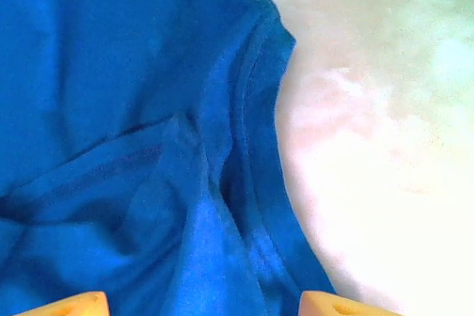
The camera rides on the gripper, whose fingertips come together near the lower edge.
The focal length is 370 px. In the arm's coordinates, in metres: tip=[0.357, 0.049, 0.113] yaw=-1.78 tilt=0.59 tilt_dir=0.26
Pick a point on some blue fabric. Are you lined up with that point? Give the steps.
Blue fabric: at (89, 82)
Spot straight below the gripper: (257, 252)
Error right in the image ≈ -0.092 m
Error up in the image ≈ 0.093 m
Image right, in the arm's axes = (cos(yaw), sin(yaw)) = (cos(-1.78), sin(-1.78)) = (-0.208, -0.978)
Image up, in the arm's axes = (-sin(yaw), cos(yaw)) = (0.978, -0.208)
Move = error right × image right + error up × image up = -0.092 × (-0.208, -0.978) + 0.093 × (0.978, -0.208) = (0.110, 0.071) m
Target = tip + move = (0.357, 0.049) + (0.110, 0.071) = (0.467, 0.120) m
Distance to move = √(0.110² + 0.071²) = 0.131 m
Lined up (within 0.02 m)? 0.131 ≥ 0.02, so no
